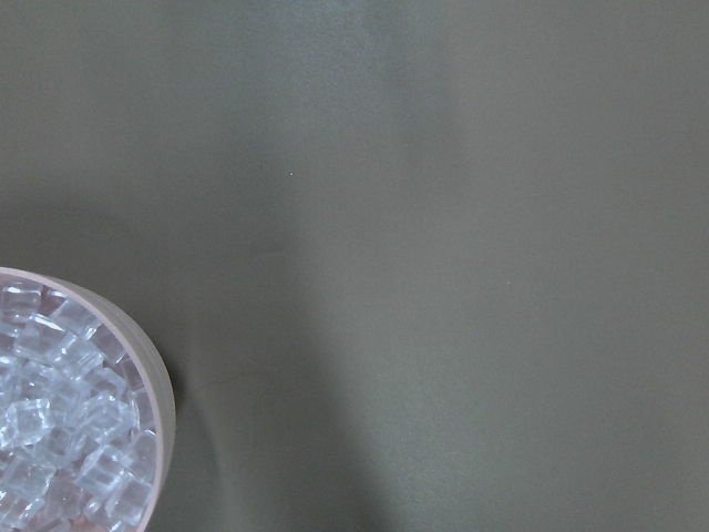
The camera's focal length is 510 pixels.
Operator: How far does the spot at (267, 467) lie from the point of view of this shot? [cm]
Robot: Around 37.9 cm
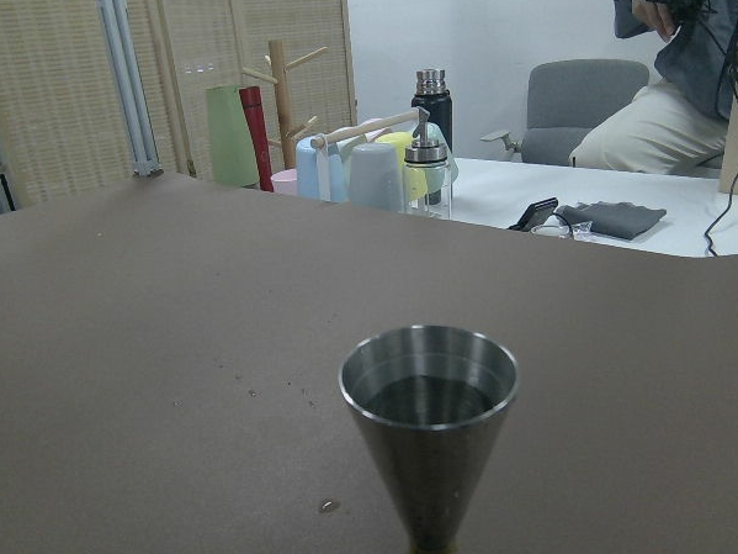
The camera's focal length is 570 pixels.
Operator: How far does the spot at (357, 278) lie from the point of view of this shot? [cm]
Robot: Around 49.5 cm
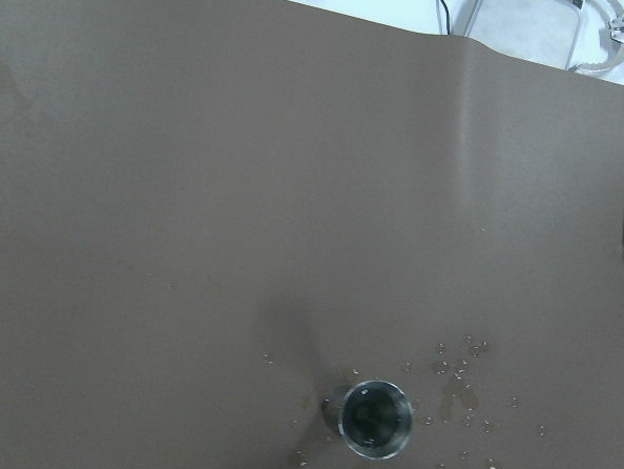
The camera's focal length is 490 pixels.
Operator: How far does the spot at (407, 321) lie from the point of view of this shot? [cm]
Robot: Around 44.3 cm
